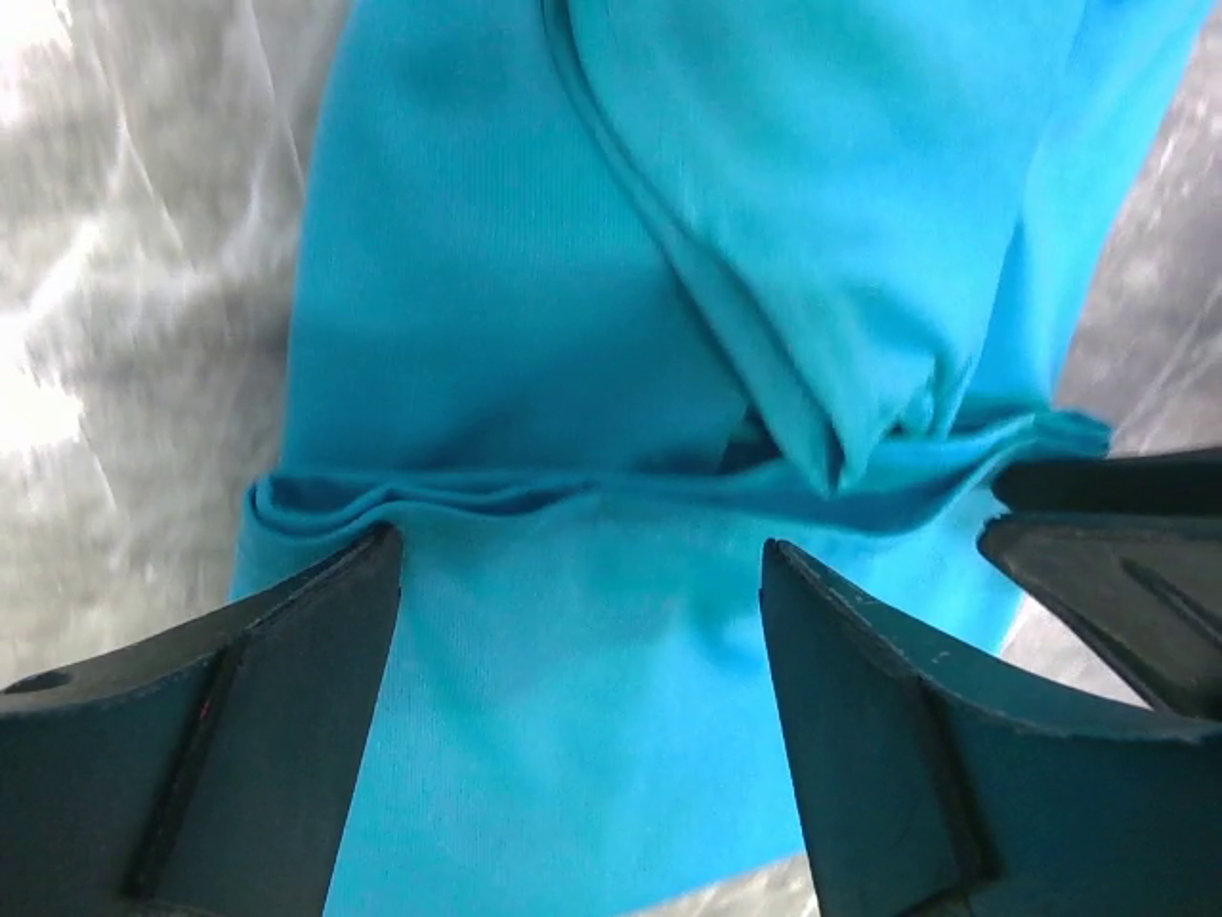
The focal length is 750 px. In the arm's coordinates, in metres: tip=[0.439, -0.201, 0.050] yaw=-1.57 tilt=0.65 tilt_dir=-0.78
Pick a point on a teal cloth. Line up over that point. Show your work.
Teal cloth: pixel (676, 285)
Going straight down, the gripper lands at: (536, 505)
Offset right in the image ≈ 0.035 m
Offset up in the image ≈ 0.046 m
Image right, in the arm's axes = (cos(yaw), sin(yaw)) = (cos(-1.57), sin(-1.57)) = (0.001, -1.000)
Image up, in the arm's axes = (-sin(yaw), cos(yaw)) = (1.000, 0.001)
Move = offset right × image right + offset up × image up = 0.035 × (0.001, -1.000) + 0.046 × (1.000, 0.001) = (0.046, -0.035) m
Target = tip + move = (0.439, -0.201) + (0.046, -0.035) = (0.485, -0.236) m
Length of the move = √(0.046² + (-0.035)²) = 0.058 m
Already lined up (within 0.02 m)? 0.058 ≥ 0.02, so no
